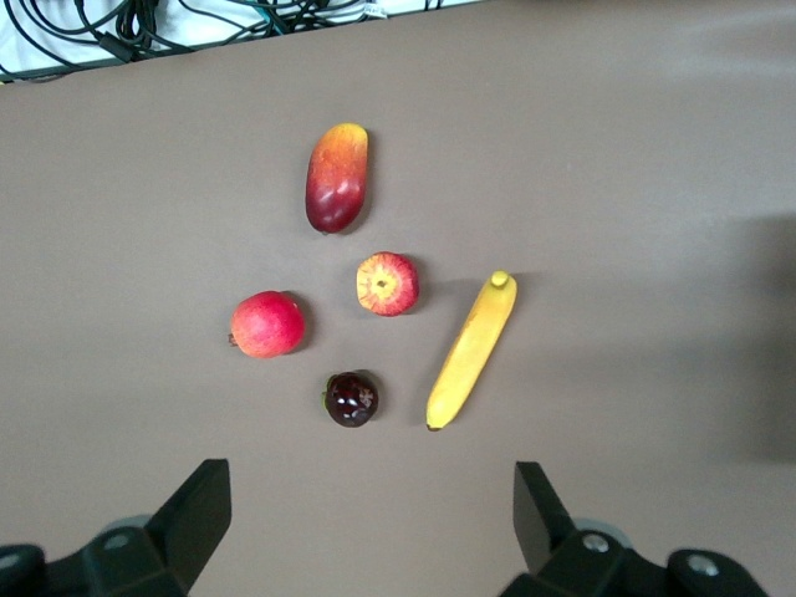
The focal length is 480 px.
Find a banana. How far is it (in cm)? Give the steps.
Position in the image: (490, 311)
Opposite edges: (454, 344), (486, 360)
Size in pixels = sqrt((486 - 454)^2 + (360 - 344)^2) = 36 px
Real size: about 3.8 cm
Distance = focal length * real size / size in pixels = 480 * 3.8 / 36 = 50.7 cm
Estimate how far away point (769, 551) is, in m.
0.520
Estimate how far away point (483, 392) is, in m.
0.553
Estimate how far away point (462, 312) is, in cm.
55.1
